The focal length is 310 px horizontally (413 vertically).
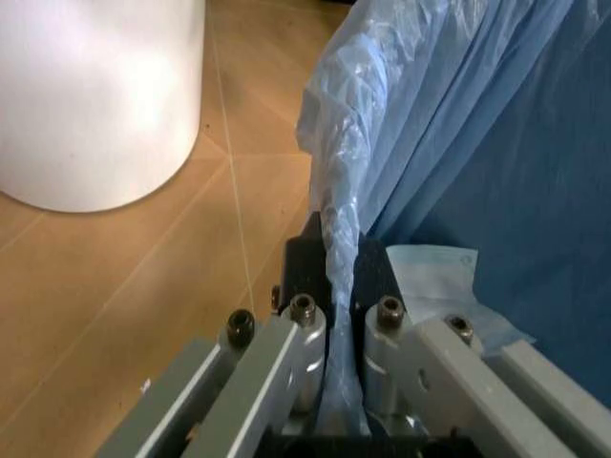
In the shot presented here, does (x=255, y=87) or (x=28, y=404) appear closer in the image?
(x=28, y=404)

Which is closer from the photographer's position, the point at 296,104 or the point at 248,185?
the point at 248,185

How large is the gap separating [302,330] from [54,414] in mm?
410

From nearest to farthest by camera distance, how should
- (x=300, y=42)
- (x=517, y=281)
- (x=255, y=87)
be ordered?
(x=517, y=281) → (x=255, y=87) → (x=300, y=42)

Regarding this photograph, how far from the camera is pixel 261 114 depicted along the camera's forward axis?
620 millimetres

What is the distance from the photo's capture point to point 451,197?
0.713 ft

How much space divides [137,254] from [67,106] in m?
0.17

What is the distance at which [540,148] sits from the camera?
179 millimetres

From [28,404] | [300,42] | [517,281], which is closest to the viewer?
[517,281]

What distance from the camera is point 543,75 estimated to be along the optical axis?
0.16 meters

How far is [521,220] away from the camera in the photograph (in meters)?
0.20

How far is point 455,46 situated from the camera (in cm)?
15.4

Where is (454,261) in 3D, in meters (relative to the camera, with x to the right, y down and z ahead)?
(0.116, 0.018, 0.236)

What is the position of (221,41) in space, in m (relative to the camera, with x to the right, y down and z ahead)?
(-0.179, -0.310, 0.669)

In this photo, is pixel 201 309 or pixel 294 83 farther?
pixel 294 83

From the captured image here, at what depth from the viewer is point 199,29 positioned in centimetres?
43.8

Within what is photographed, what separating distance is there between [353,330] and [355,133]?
0.05 meters

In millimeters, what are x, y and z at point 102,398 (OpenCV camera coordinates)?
(-244, 153, 370)

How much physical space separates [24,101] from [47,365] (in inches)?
9.00

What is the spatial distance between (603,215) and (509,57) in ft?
0.28

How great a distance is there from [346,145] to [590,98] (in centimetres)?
14.1

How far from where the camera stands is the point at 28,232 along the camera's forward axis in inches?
16.34

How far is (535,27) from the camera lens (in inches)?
5.99
